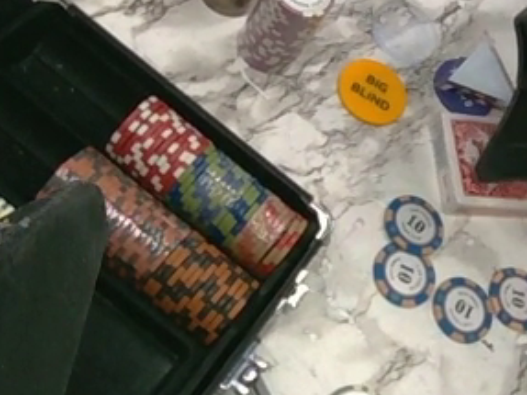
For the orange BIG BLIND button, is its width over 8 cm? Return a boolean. false
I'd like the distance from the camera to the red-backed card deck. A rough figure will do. about 53 cm
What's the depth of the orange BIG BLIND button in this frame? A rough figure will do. about 53 cm
